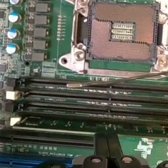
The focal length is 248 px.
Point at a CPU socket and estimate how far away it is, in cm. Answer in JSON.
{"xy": [123, 31], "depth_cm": 21.0}
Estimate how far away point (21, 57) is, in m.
0.214
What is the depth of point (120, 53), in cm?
20.9
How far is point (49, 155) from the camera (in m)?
0.213
